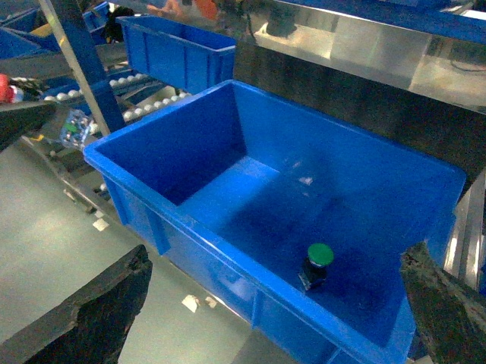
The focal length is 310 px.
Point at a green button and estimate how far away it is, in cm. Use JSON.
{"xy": [321, 254], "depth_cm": 43.9}
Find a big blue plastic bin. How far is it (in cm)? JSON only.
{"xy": [235, 177], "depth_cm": 65.9}
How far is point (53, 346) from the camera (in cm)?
6.1
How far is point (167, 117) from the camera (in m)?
0.532
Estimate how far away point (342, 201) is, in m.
0.608
